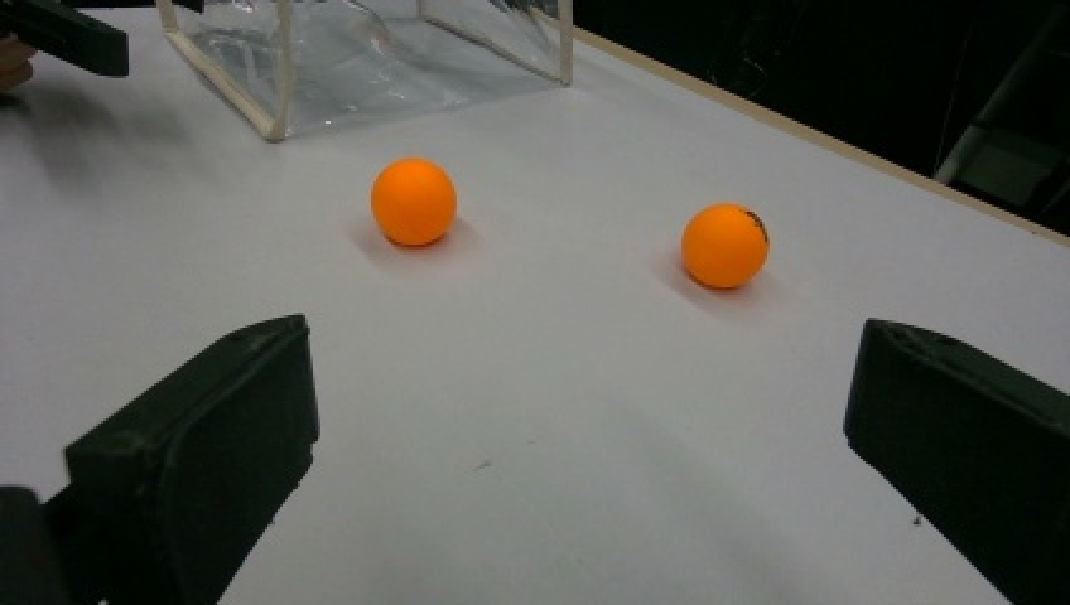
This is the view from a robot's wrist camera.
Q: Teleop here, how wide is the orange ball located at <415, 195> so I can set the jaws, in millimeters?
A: ~38 mm
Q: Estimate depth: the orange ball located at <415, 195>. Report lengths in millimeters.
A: ~246 mm
